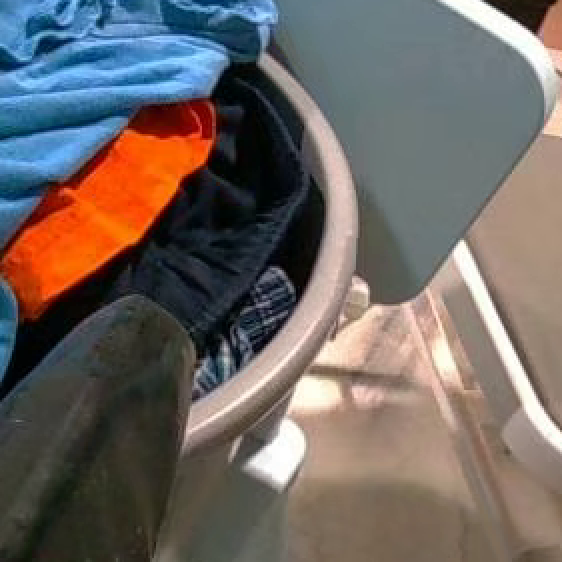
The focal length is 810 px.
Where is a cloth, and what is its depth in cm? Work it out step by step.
Pixel: (93, 215)
Edge pixels: (81, 170), (138, 237)
Size in pixels = √((138 − 81)² + (237 − 170)²) = 88 px
True size ≈ 2.8 cm
Distance = focal length × true size ÷ size in pixels = 810 × 2.8 ÷ 88 = 25.8 cm
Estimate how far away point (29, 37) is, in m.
0.28
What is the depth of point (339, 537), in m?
0.93
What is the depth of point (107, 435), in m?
0.07
